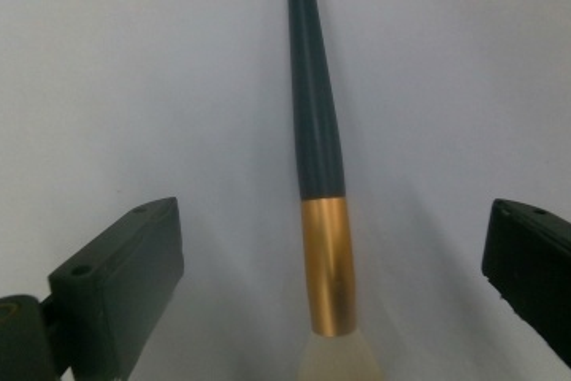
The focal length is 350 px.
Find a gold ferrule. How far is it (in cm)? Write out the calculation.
Pixel: (330, 273)
Edge pixels: (325, 198), (334, 336)
Size in pixels = sqrt((334 - 325)^2 + (336 - 198)^2) = 138 px
Real size: about 4.6 cm
Depth = focal length * real size / size in pixels = 350 * 4.6 / 138 = 11.7 cm
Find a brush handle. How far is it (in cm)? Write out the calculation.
Pixel: (316, 130)
Edge pixels: (293, 100), (331, 97)
Size in pixels = sqrt((331 - 293)^2 + (100 - 97)^2) = 38 px
Real size: about 1.4 cm
Depth = focal length * real size / size in pixels = 350 * 1.4 / 38 = 12.9 cm
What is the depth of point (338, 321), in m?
0.11
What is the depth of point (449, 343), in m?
0.13
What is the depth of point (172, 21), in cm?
13.7
